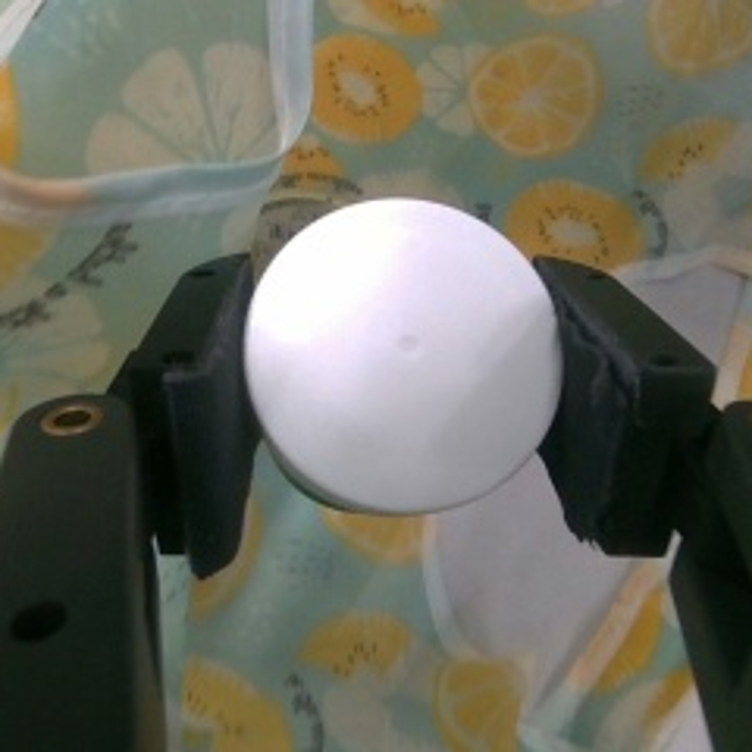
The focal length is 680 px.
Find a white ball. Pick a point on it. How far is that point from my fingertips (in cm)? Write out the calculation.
Where the fingertips would meet: at (374, 346), depth: about 10.8 cm
White ball: at (402, 349), depth: about 7.7 cm
Ahead = object depth - fingertip depth = 7.7 - 10.8 = -3.1 cm
Right of the fingertips: about 0.2 cm
Down from the fingertips: about 0.2 cm
Distance = sqrt(ahead^2 + right^2 + down^2) = sqrt((-3.1)^2 + 0.2^2 + 0.2^2) = 3.1 cm
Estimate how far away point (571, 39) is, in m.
0.256
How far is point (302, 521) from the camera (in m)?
0.203
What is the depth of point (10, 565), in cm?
5.3
